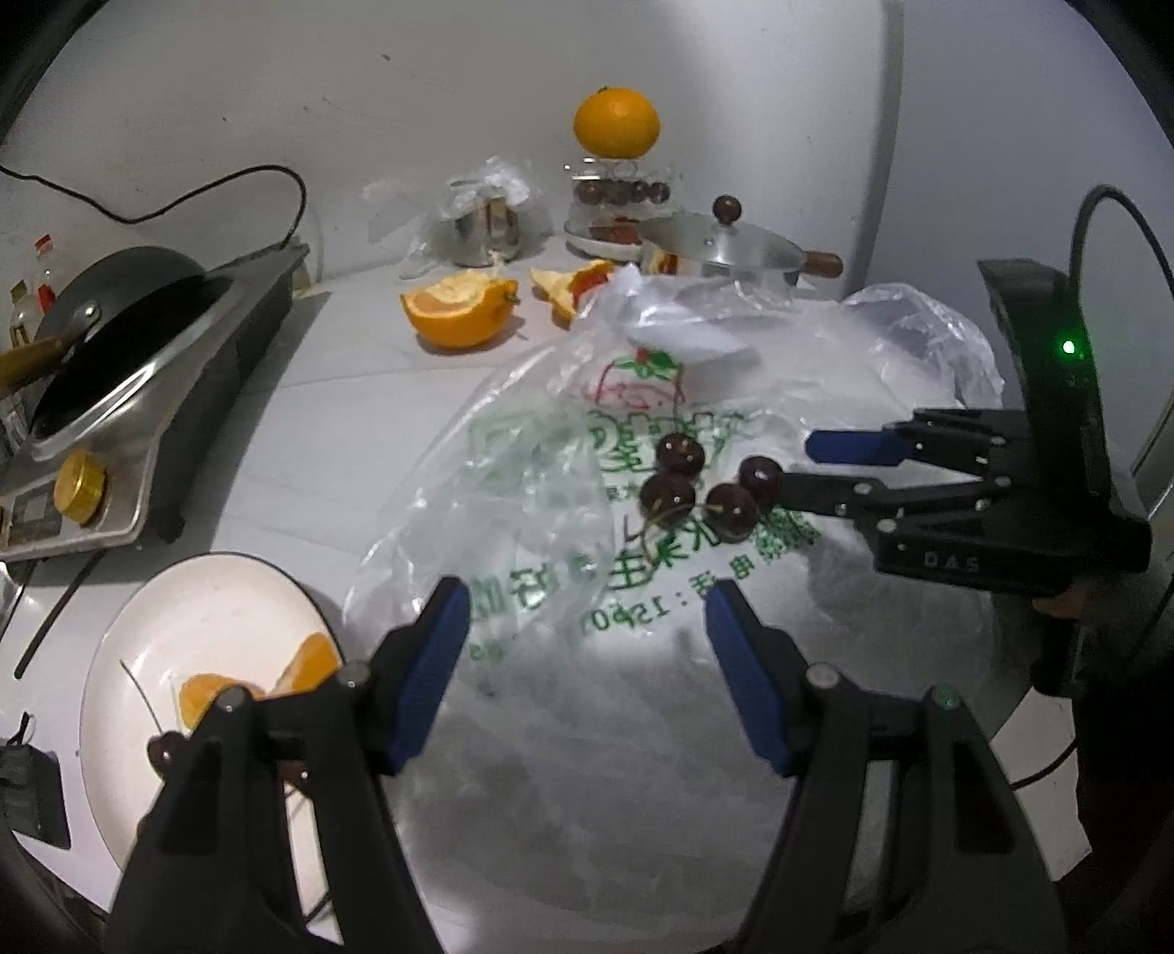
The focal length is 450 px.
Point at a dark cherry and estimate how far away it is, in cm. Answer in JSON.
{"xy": [731, 511], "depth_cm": 20.5}
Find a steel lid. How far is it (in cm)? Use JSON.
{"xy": [719, 240], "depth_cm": 35.8}
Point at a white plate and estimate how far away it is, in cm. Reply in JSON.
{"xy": [230, 614], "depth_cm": 16.4}
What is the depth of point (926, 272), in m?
0.412
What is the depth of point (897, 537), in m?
0.124
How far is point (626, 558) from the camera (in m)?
0.212
